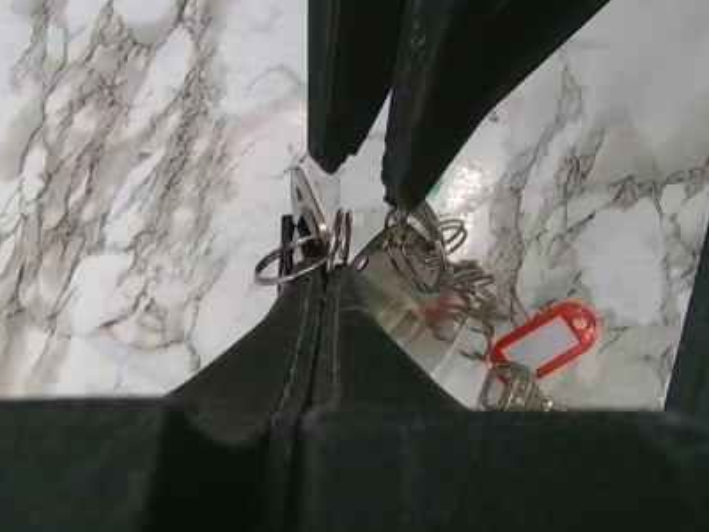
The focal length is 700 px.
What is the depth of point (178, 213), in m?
0.351
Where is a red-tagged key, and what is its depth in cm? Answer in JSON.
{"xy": [545, 337], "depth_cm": 29.6}
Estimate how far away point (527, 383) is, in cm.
28.7
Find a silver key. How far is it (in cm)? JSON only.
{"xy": [506, 383], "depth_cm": 28.8}
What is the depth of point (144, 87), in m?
0.391
